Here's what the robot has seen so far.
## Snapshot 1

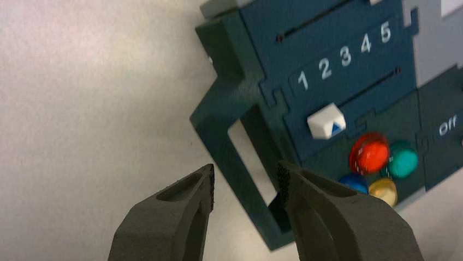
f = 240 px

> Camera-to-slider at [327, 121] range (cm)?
13.4 centimetres
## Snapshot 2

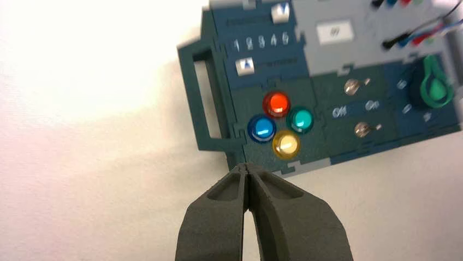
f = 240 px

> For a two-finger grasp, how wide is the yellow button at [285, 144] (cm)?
3.2 centimetres
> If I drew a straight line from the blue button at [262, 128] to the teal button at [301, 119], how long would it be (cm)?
4.6 centimetres
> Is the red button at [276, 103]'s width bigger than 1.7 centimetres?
yes
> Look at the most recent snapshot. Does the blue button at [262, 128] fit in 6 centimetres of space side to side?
yes
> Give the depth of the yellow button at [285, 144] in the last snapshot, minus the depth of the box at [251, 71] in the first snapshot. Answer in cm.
14.0 centimetres
